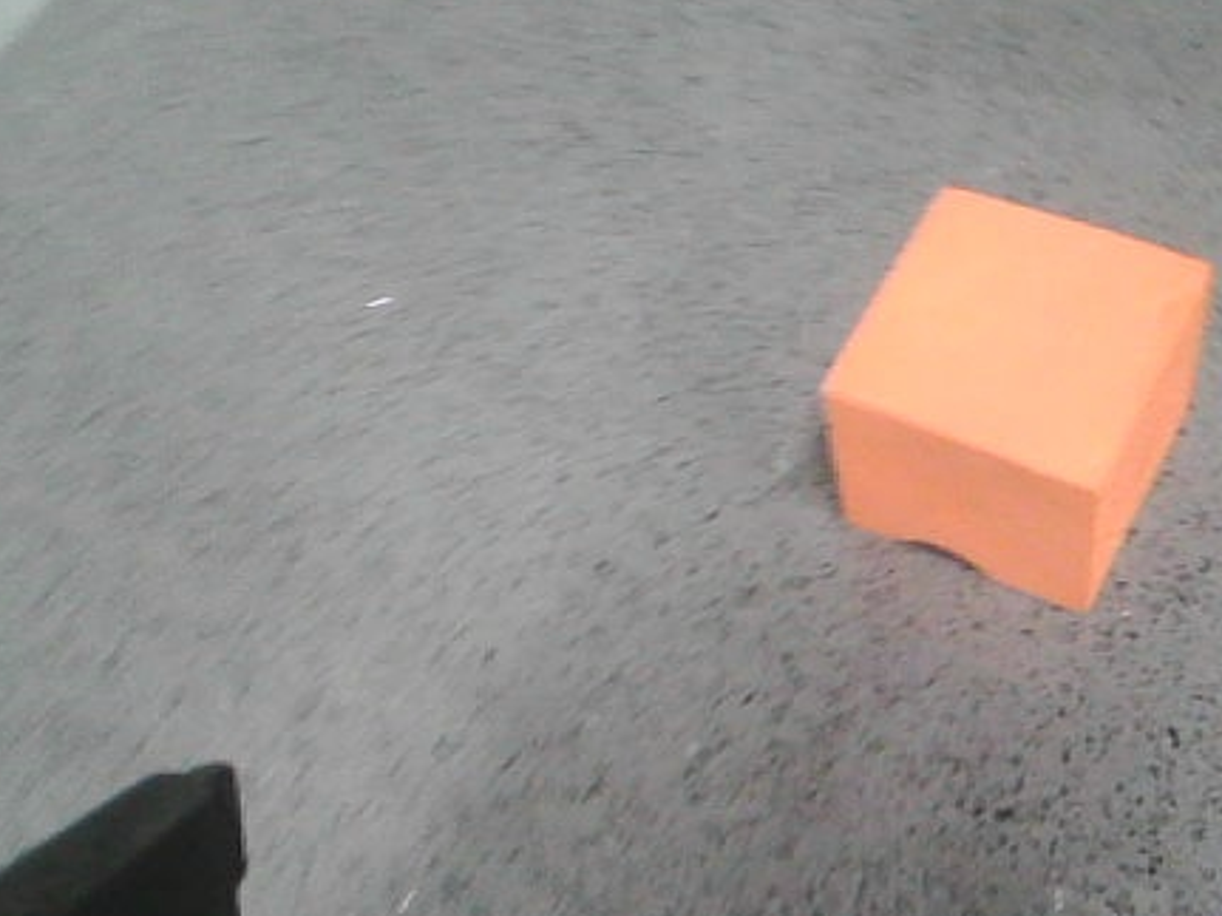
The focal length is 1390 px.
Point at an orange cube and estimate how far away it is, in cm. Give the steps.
Pixel: (1005, 389)
Edges: (944, 550), (1073, 222)
Size in the image = sqrt((1073 - 944)^2 + (550 - 222)^2) = 352 px
Real size ≈ 7.7 cm
Distance = focal length * real size / size in the image = 1390 * 7.7 / 352 = 30.4 cm
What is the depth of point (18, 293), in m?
0.43
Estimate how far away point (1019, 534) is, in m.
0.30
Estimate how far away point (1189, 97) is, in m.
0.39
